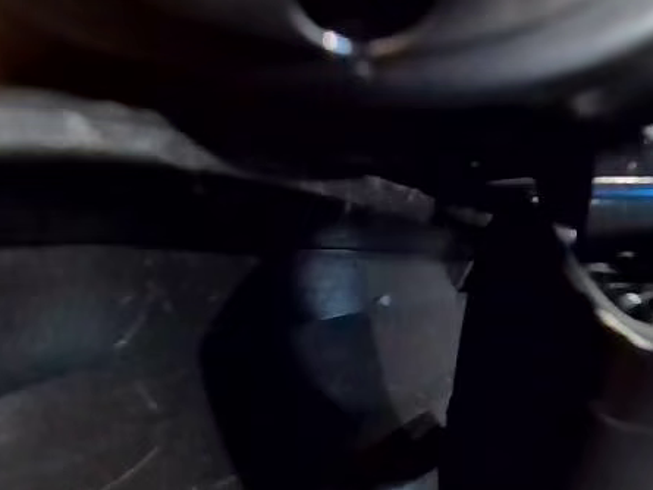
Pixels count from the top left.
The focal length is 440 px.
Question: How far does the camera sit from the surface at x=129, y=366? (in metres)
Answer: I'd estimate 0.064 m.

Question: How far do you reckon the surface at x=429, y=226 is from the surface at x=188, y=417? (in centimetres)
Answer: 5.5 cm

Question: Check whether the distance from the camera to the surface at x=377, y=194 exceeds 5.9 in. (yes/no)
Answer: no

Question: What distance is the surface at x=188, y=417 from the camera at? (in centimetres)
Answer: It's roughly 6.8 cm from the lens.

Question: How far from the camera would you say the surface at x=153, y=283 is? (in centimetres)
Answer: Looks like 6.7 cm.

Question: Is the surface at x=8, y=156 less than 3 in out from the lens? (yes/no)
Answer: yes

